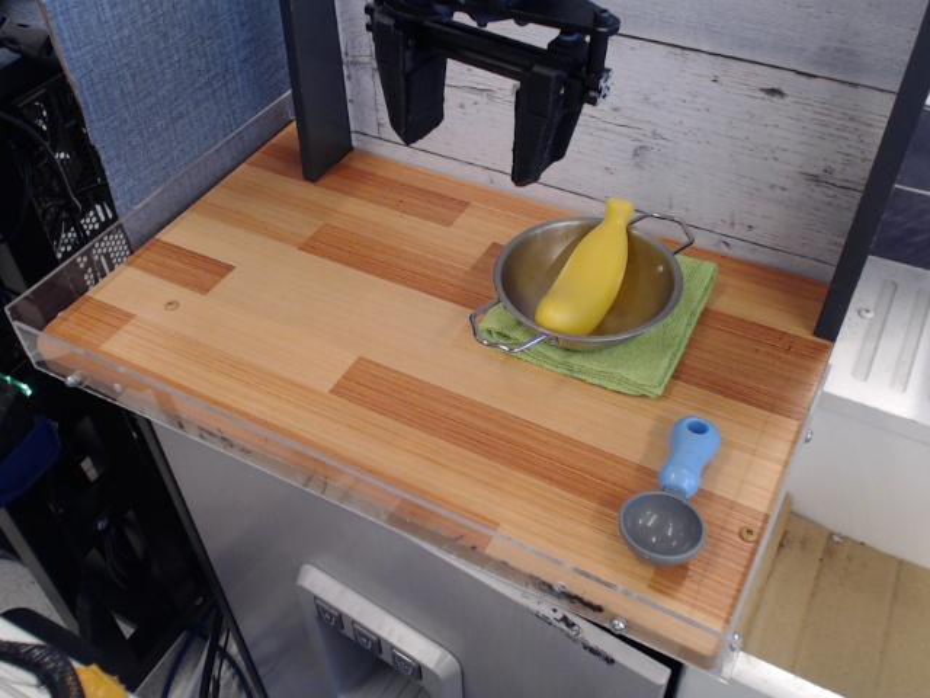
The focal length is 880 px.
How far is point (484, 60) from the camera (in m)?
0.317
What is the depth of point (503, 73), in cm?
31.6
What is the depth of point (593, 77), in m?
0.297
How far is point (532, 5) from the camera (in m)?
0.294
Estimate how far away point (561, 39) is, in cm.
30.0
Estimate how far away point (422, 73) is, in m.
0.341
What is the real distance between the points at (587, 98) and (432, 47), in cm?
6.5
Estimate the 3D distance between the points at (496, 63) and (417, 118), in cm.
4.9
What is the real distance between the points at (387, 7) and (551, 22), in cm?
6.9
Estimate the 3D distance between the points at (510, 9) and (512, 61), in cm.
2.2
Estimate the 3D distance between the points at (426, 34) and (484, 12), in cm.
3.5
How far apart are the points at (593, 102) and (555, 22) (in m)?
0.030
